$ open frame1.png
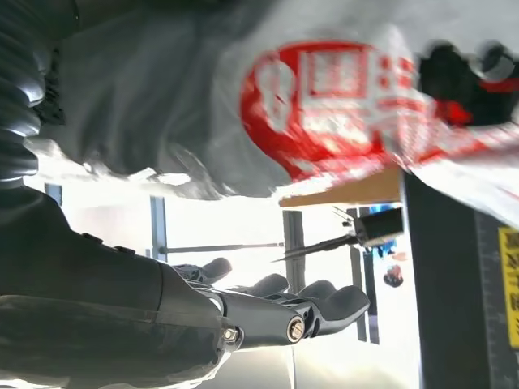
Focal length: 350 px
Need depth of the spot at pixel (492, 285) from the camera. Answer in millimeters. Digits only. 274
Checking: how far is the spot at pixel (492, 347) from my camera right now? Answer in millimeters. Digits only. 271
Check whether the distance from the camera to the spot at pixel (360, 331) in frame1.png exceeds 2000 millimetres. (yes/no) Yes.
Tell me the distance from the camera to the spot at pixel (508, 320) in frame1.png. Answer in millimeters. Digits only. 269
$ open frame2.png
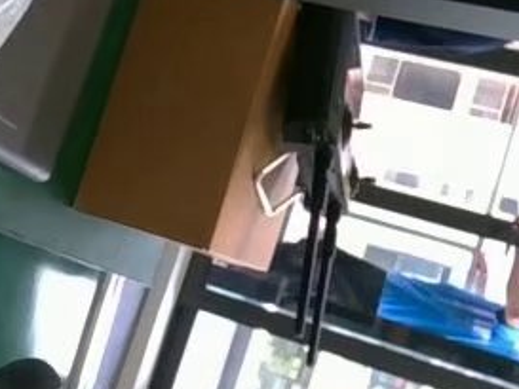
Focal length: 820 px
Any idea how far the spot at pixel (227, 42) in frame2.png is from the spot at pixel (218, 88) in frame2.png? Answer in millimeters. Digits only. 35
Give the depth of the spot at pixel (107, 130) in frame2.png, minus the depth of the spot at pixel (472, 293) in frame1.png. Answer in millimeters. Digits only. 355
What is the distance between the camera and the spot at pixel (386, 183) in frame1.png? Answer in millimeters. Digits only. 433
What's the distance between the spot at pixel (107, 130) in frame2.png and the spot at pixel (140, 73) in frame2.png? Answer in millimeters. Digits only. 51
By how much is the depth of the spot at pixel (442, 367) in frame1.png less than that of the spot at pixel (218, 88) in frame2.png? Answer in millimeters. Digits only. 339
